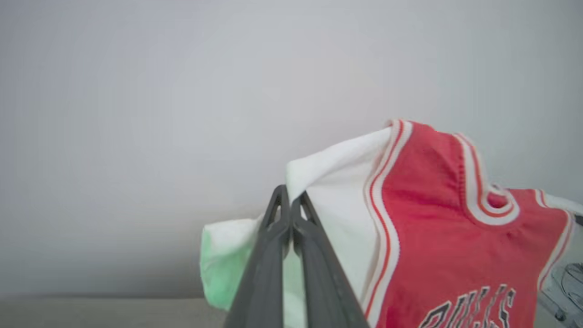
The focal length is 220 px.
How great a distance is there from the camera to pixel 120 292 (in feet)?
1.14

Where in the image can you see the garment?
[432,209]

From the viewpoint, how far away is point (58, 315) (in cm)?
24.5

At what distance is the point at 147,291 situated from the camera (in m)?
0.36

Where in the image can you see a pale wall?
(182, 91)

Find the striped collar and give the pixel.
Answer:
(476, 196)
